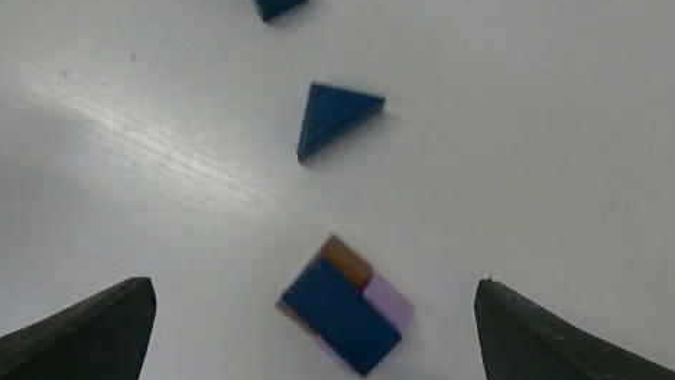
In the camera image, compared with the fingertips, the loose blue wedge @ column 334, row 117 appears higher.
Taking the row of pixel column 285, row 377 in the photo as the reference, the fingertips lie above it.
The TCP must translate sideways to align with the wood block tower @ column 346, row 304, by 1.1 centimetres right.
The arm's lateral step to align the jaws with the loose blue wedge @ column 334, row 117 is 0.5 centimetres right.
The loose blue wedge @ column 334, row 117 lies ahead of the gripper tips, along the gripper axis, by 15.1 centimetres.
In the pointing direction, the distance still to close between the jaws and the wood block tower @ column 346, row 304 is 6.9 centimetres.
